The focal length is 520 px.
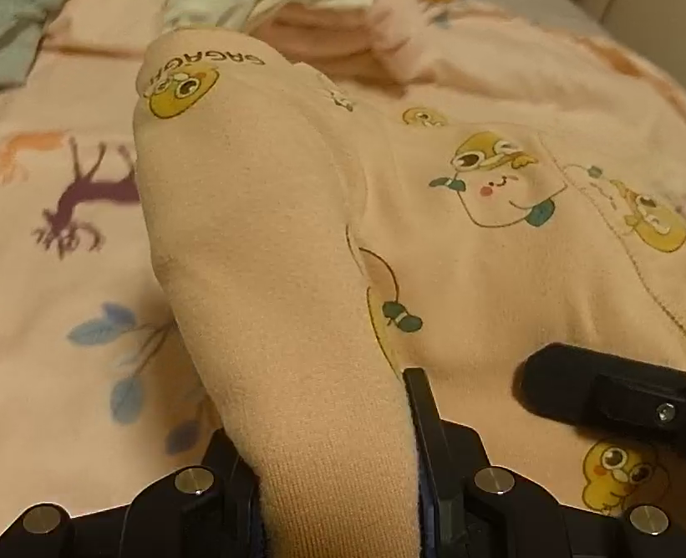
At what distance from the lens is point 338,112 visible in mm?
157

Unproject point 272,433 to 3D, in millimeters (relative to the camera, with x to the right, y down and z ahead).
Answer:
(-11, 25, 80)

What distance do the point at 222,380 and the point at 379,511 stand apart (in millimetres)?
34

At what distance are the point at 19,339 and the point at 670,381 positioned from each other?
0.282m

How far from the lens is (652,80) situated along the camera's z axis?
694 mm

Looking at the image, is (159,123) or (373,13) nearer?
(159,123)

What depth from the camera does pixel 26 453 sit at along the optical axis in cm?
19.4

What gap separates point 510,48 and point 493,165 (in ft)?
1.828

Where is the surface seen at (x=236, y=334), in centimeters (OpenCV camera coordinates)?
(-1.9, 1.0, 8.8)

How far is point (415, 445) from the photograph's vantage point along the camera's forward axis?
0.291 feet

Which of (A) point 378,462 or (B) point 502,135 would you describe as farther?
(B) point 502,135

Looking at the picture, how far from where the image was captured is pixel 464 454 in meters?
0.087

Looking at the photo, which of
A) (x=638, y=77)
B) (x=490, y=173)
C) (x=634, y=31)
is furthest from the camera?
(x=634, y=31)

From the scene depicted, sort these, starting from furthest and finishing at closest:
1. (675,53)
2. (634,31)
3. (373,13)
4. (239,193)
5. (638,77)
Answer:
(634,31) → (675,53) → (638,77) → (373,13) → (239,193)

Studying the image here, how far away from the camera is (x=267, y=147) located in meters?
0.106

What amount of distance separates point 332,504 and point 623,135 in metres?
0.710

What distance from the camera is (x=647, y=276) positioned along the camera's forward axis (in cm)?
13.0

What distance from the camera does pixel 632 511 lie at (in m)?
0.067

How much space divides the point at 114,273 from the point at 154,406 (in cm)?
9.4

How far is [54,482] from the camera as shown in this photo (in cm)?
19.0

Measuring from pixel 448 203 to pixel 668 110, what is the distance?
77.9 cm

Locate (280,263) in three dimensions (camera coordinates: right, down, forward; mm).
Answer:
(-12, -3, 94)

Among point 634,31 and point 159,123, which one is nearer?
point 159,123
